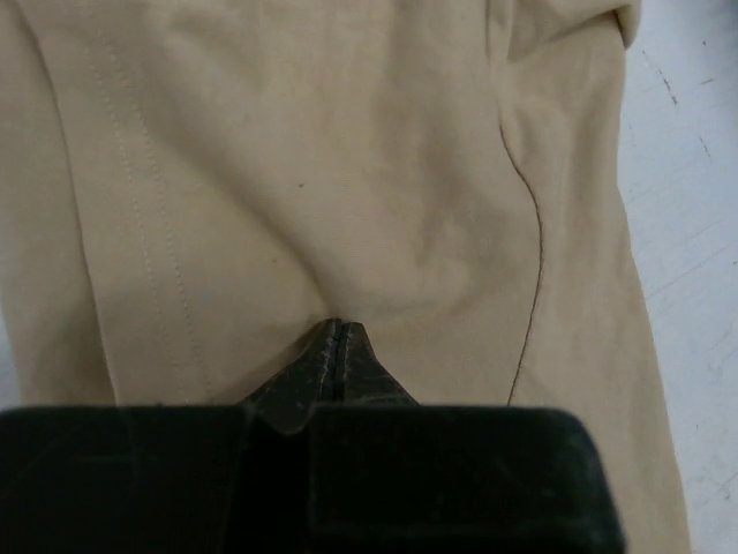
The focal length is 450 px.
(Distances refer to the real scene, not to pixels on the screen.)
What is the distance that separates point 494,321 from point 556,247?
4.4 cm

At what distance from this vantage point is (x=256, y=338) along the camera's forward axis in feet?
0.457

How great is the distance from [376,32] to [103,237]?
12.0 cm

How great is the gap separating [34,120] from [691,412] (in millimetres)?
276

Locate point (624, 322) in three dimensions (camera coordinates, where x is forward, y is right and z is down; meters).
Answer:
(0.194, 0.114, 0.018)

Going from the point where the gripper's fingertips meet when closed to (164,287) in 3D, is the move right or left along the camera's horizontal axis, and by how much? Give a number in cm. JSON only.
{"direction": "left", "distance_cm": 5.2}

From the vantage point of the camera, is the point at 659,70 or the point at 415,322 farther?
the point at 659,70

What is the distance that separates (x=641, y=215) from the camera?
0.207m

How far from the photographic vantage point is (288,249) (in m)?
0.147

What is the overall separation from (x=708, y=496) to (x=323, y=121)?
0.231m

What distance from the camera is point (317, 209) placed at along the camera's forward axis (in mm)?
149

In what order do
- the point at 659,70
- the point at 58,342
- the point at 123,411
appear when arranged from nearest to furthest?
1. the point at 123,411
2. the point at 58,342
3. the point at 659,70

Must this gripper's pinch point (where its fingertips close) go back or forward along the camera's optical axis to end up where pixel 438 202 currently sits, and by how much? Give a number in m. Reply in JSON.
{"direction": "forward", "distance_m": 0.019}

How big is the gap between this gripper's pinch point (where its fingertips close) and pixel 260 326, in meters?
0.027

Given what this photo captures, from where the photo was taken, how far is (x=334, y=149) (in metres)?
0.159

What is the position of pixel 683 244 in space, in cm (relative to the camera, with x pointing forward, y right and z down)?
(21.4, 15.5, -1.8)

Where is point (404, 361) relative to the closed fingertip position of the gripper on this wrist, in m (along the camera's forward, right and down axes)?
(0.007, 0.021, 0.011)

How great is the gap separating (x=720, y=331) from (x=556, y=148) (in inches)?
4.88

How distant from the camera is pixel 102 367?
12.7 centimetres

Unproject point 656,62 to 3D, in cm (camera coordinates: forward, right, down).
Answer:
(22.3, 14.8, -10.9)

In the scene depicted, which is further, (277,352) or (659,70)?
(659,70)

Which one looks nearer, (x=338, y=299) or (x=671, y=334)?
(x=338, y=299)

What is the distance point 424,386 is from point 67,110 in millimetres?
141

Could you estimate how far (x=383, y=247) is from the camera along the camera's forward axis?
0.518ft

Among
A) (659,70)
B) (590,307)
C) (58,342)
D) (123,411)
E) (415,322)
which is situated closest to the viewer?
(123,411)

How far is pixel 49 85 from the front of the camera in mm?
130

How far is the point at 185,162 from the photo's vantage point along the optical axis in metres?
0.138
